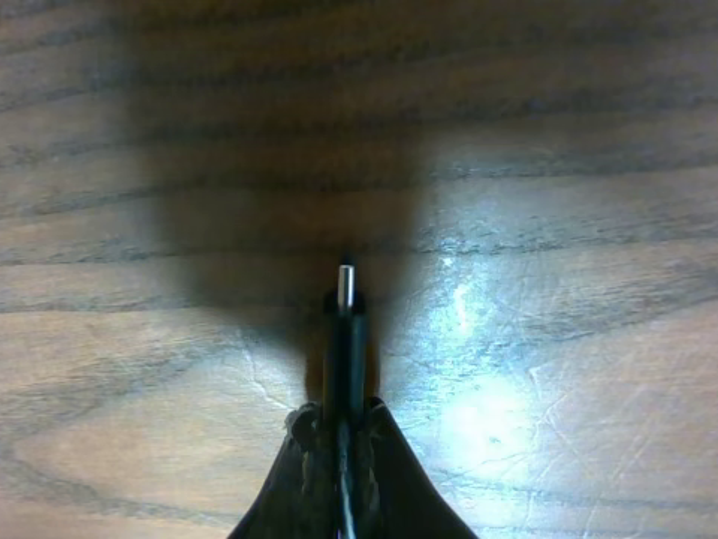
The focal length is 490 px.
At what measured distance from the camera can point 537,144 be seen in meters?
0.068

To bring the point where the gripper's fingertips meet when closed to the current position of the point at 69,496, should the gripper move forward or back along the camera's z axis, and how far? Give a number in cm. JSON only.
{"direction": "forward", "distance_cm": 2.7}

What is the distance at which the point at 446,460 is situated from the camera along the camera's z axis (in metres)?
0.109

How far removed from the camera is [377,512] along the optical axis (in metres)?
0.063

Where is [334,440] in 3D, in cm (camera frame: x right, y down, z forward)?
(-0.5, 3.2, 9.0)

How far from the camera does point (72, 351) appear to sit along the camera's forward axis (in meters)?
0.092

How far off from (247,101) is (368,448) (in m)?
0.055

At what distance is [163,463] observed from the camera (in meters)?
0.112

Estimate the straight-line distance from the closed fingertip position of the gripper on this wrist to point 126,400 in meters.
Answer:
0.044

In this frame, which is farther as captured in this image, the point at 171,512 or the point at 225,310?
the point at 171,512

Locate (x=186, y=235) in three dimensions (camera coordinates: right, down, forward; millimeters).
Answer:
(-28, -5, 77)

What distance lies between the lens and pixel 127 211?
0.245ft

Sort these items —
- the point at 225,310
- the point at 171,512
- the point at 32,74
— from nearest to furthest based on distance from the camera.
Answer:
the point at 32,74, the point at 225,310, the point at 171,512

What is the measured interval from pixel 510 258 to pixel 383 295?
2.1 centimetres

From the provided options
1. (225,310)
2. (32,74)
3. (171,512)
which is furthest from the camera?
(171,512)

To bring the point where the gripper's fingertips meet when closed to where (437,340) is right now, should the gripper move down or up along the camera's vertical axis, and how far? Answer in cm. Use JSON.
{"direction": "up", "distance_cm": 2.1}

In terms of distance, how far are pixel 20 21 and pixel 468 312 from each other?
0.078 metres

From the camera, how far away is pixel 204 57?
6.2cm

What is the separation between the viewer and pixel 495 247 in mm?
78

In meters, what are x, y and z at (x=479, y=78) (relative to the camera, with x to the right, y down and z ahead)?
(0.016, -0.025, 0.064)

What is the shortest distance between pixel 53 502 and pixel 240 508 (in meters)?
0.051

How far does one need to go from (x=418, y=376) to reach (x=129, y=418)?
6.3 centimetres

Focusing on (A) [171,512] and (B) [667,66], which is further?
(A) [171,512]

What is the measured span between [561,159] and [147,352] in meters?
0.079

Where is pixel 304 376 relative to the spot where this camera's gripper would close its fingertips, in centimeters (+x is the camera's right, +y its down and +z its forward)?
(-0.5, -1.3, 0.0)

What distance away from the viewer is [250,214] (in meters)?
0.075

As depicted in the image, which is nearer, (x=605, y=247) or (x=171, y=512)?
(x=605, y=247)
